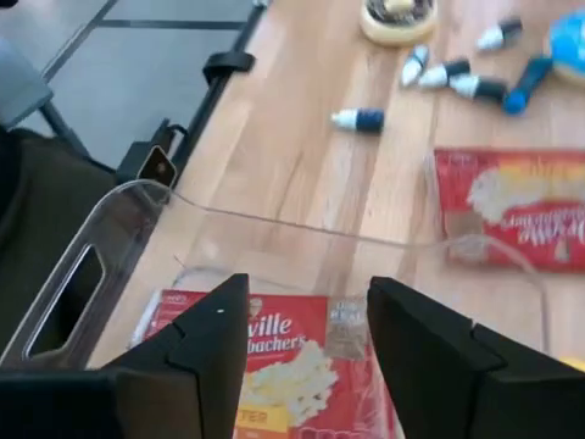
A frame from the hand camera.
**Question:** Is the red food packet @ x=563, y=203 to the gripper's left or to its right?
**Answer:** right

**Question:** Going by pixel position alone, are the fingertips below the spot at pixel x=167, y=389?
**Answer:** no

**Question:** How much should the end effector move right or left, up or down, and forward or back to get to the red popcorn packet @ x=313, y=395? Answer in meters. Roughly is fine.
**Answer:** right: 0.02 m, down: 0.13 m and forward: 0.10 m

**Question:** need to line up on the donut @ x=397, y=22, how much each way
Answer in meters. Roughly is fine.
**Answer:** right: 0.13 m and up: 0.11 m

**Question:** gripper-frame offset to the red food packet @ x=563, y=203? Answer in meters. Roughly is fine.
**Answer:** right: 0.21 m, down: 0.03 m and forward: 0.18 m

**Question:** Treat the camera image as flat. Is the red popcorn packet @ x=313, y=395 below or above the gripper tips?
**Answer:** below

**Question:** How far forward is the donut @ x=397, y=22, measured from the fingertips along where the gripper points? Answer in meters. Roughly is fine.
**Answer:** approx. 0.37 m

